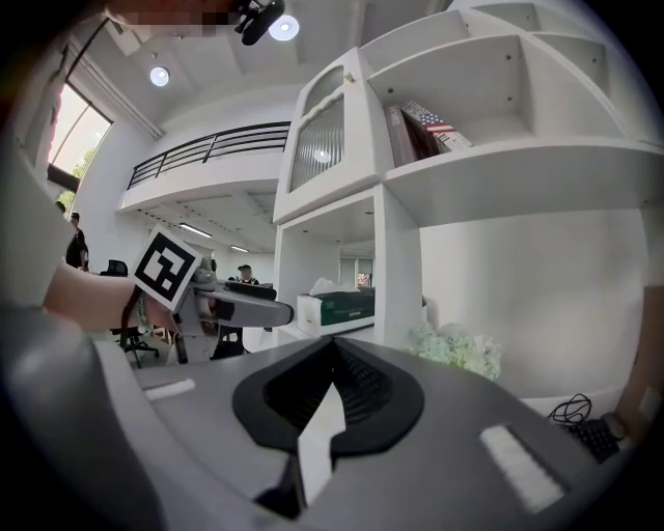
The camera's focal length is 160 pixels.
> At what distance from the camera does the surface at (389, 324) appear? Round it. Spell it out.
Nineteen centimetres.
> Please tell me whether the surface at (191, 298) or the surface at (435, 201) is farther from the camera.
The surface at (435, 201).
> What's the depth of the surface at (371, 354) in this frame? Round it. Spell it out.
Eight centimetres.
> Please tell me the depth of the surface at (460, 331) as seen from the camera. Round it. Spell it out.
Twenty centimetres.
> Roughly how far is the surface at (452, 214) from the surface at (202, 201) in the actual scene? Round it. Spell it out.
Three hundred eighty-seven centimetres.
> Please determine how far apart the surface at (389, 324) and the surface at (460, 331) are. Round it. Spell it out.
Fourteen centimetres.
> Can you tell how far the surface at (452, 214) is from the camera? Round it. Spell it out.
Twenty-seven centimetres.
